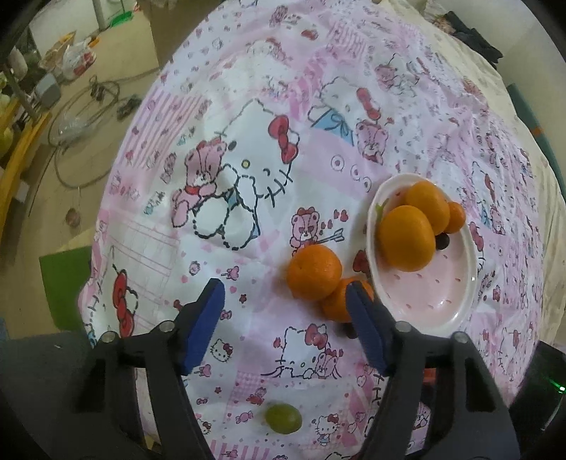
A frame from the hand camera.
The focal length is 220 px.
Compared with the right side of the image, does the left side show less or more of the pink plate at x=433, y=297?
Less
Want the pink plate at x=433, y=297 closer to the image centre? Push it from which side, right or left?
Right
